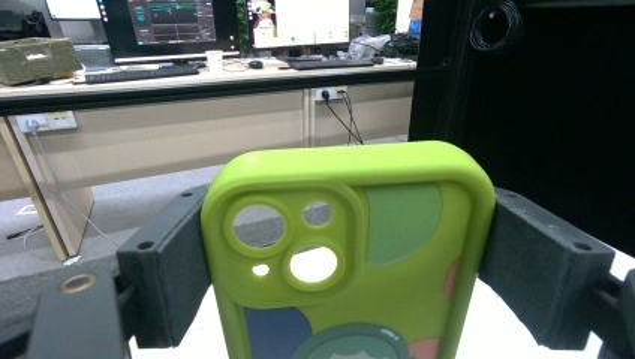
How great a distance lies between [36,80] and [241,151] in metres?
0.87

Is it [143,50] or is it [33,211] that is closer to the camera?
[143,50]

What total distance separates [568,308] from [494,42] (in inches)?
52.93

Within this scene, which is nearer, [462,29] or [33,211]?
[462,29]

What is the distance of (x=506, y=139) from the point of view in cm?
125.0

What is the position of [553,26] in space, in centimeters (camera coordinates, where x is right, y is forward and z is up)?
(74.7, 101.8, 48.8)

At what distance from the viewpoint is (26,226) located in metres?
1.76

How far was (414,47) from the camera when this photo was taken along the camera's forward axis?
6.198 ft

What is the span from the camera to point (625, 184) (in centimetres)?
94.4

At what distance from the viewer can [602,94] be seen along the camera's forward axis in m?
0.94

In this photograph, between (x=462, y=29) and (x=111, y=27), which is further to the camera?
(x=111, y=27)

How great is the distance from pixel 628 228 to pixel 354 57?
143.4 cm

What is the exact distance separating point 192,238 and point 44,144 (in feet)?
5.35

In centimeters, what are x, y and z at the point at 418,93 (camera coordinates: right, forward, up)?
(41.9, 133.7, 35.9)

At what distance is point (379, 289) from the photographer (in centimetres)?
8.6

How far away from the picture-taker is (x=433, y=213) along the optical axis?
0.08 meters

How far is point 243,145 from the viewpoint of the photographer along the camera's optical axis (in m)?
1.65

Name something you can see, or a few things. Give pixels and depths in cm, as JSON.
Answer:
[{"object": "green phone case", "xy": [352, 255], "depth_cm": 8.0}]
